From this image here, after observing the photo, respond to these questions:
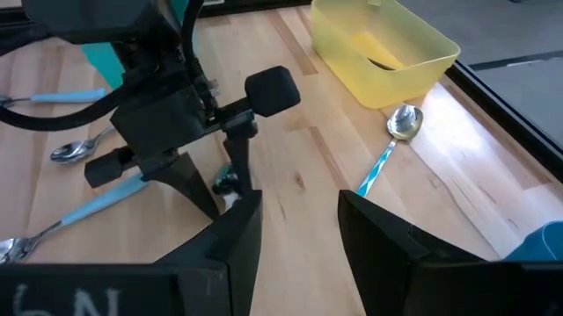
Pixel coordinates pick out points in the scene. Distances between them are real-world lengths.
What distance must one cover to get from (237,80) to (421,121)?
0.246 m

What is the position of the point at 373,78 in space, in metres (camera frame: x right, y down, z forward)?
(0.110, -0.092, 0.336)

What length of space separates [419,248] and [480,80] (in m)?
0.429

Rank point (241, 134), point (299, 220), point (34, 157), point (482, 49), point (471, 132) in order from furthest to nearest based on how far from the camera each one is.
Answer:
1. point (482, 49)
2. point (471, 132)
3. point (34, 157)
4. point (299, 220)
5. point (241, 134)

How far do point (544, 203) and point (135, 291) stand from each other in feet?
1.293

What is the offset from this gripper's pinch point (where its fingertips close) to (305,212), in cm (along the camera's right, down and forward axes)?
(1.5, 3.7, 17.1)

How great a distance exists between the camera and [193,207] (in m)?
0.279

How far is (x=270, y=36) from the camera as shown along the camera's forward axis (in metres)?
0.474

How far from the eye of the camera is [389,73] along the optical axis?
318mm

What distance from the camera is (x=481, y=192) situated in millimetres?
300

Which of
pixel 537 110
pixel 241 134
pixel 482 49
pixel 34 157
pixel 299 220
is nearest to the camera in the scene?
pixel 241 134

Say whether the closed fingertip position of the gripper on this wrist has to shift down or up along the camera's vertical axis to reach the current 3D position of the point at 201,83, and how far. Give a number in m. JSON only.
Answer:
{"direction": "up", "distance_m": 0.073}

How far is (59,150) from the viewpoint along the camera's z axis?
0.992 feet

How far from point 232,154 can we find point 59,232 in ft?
0.581

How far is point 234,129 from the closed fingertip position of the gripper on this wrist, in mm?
144

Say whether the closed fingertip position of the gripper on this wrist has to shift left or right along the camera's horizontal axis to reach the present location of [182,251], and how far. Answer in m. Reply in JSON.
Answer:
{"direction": "left", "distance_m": 0.032}

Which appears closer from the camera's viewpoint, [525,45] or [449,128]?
[449,128]

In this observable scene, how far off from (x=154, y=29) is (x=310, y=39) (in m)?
0.346

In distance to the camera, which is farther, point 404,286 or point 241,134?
point 241,134

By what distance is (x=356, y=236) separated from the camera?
0.294 feet

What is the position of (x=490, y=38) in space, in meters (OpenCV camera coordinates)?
(1.547, -0.869, 2.083)

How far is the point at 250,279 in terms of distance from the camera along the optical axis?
8.0 centimetres

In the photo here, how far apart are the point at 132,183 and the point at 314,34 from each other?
325 mm

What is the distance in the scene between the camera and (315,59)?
438 millimetres

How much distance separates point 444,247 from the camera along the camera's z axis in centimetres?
6.6

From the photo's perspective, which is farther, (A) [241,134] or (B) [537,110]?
(B) [537,110]

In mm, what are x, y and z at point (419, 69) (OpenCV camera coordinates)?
(162, -101, 332)
